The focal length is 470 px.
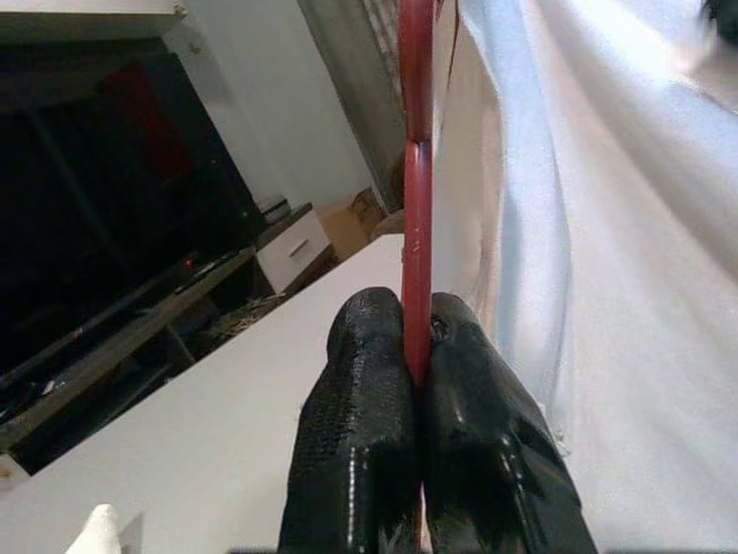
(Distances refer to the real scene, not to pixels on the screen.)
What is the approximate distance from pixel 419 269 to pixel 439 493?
32mm

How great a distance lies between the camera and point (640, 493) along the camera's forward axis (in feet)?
0.624

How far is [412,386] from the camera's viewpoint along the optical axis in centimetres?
6.9

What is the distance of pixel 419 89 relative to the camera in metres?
0.069

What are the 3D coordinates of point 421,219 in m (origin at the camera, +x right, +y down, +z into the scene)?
(0.007, -0.009, 0.072)

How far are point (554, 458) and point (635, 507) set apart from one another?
16.8 cm

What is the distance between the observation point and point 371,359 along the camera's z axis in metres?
0.068

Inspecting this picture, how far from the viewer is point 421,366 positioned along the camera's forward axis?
0.071 metres

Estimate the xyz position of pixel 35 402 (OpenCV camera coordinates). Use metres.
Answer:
(-0.754, 0.278, 1.033)

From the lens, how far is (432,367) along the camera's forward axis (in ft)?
0.230

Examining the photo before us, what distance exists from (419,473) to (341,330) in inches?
0.98

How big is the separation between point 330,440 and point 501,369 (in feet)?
0.086

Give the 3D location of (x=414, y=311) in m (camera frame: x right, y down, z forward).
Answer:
(0.006, 0.005, 0.073)

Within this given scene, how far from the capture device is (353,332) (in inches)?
2.91

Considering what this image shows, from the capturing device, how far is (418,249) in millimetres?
72

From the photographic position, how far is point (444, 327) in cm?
7.6
